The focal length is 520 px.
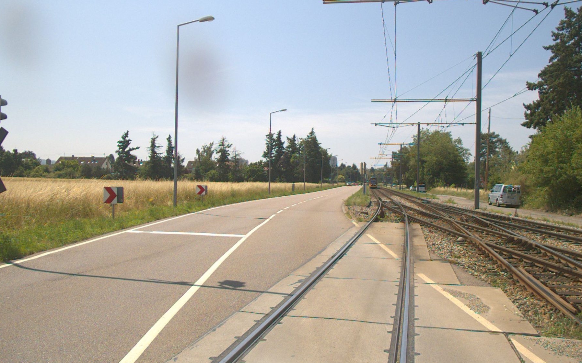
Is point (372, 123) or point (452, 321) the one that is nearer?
point (452, 321)

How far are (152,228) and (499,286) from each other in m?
10.8

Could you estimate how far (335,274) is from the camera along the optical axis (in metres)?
8.90

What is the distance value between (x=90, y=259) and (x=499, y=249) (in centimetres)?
1000

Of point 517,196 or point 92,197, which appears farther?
point 517,196

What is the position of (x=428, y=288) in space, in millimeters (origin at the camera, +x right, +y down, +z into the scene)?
(2074, 1541, 7876)

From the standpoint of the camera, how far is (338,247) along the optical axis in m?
12.6

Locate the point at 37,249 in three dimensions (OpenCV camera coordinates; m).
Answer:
(-5.05, 1.30, 10.42)

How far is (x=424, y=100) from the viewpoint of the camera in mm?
38082

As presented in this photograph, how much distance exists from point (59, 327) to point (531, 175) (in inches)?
1603

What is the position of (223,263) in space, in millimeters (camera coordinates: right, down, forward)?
(-1252, 1457, 9702)

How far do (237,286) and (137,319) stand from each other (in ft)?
6.81

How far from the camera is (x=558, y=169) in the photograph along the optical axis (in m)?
35.8

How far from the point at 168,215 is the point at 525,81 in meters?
56.6

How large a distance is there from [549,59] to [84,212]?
57419 mm

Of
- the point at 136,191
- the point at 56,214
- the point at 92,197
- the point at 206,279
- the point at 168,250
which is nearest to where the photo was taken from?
the point at 206,279

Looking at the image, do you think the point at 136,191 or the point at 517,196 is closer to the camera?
the point at 136,191

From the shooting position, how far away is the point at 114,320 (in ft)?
19.0

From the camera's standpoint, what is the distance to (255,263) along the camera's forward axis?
390 inches

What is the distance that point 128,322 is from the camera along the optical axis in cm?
578

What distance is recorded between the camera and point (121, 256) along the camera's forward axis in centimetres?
1034

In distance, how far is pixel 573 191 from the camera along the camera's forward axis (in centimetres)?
3855

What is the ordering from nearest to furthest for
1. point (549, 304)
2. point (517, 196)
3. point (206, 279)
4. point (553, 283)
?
point (549, 304) < point (206, 279) < point (553, 283) < point (517, 196)
